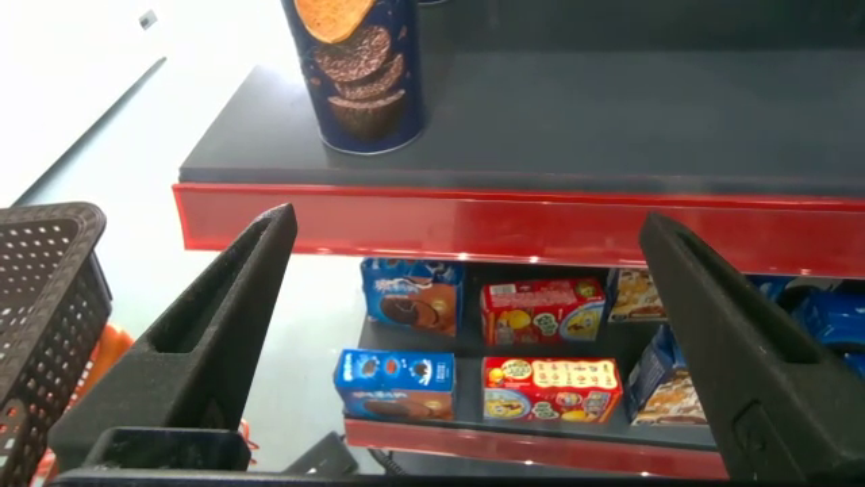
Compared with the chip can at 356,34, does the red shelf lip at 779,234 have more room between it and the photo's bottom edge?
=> no
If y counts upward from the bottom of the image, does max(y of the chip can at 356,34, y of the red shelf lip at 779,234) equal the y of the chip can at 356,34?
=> yes
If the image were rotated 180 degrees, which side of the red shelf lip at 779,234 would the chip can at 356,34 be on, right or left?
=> right
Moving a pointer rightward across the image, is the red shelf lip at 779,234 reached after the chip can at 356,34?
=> yes
